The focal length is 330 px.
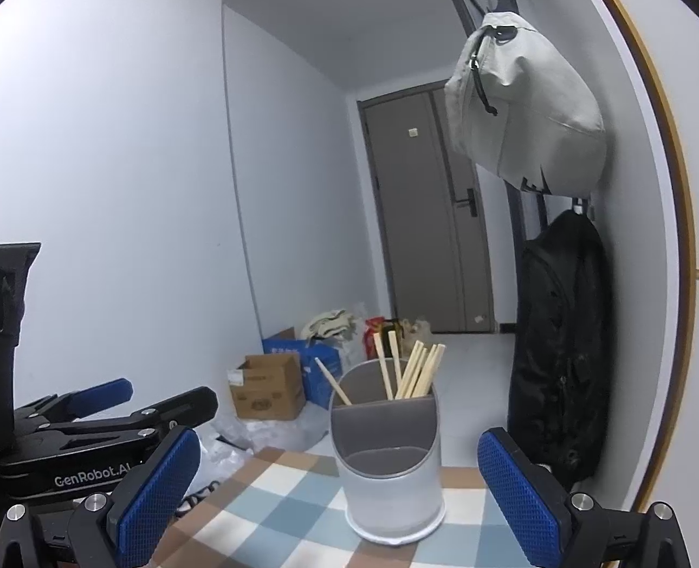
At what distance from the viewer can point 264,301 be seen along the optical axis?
61.65 inches

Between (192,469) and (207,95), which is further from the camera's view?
(207,95)

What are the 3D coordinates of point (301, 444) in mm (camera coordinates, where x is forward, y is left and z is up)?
(1140, 182, -596)

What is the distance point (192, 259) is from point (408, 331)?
142.9 cm

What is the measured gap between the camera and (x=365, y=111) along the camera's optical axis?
8.513 feet

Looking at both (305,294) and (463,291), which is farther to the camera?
(463,291)

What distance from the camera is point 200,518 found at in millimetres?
317

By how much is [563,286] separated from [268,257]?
142.8 cm

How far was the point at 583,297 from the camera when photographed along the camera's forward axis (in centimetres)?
36.0

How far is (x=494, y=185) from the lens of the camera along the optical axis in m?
2.201

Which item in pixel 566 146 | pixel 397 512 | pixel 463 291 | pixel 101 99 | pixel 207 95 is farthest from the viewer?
pixel 463 291

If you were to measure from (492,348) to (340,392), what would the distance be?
1.964 metres

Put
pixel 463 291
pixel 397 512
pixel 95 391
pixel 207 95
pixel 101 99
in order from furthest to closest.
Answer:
pixel 463 291, pixel 207 95, pixel 101 99, pixel 397 512, pixel 95 391

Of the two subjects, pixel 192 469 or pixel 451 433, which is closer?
pixel 192 469

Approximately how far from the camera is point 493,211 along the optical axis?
88.23 inches

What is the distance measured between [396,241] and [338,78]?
1.540m

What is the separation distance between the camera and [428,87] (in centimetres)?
229.7

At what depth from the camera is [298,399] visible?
1.259m

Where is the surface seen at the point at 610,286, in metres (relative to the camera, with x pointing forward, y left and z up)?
(0.371, -0.372, 0.012)

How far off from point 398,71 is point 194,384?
2701 millimetres

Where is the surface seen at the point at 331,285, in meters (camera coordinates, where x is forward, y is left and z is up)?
(2.137, 0.112, -0.008)

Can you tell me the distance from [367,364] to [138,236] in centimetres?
103.8

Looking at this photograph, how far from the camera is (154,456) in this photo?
81 millimetres
